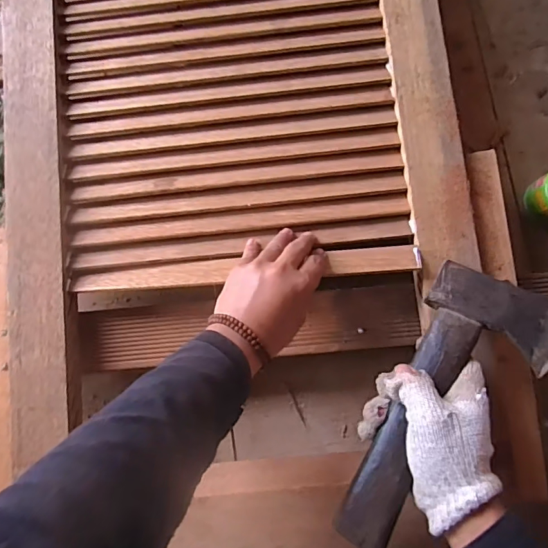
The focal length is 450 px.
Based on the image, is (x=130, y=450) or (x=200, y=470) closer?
(x=130, y=450)

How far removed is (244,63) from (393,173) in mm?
213

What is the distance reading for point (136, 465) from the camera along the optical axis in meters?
0.279

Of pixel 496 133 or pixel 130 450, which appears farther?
pixel 496 133

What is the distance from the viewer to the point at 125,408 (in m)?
0.309

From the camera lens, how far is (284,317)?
0.405 metres

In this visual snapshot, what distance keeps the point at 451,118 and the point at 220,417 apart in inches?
15.32

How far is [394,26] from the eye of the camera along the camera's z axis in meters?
0.507

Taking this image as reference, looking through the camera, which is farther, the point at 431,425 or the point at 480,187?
the point at 480,187

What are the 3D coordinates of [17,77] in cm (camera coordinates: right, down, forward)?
(-29.4, -22.6, 51.3)

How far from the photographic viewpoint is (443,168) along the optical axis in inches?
19.05

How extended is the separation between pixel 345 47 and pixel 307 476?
475mm

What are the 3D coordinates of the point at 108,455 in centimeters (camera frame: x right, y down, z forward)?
(-10.0, 11.0, 27.4)

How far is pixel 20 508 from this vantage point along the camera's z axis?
23.6 cm

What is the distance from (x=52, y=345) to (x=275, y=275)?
0.258 metres

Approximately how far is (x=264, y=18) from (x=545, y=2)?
37.2 cm

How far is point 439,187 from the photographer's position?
482mm

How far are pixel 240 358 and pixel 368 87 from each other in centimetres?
34.5

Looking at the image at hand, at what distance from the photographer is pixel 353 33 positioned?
526 mm

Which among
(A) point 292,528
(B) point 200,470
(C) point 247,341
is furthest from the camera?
(A) point 292,528

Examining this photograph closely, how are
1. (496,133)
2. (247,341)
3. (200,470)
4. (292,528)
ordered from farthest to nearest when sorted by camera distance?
(496,133)
(292,528)
(247,341)
(200,470)

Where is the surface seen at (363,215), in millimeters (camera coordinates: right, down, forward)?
(99, -64, 500)

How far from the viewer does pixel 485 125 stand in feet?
1.883
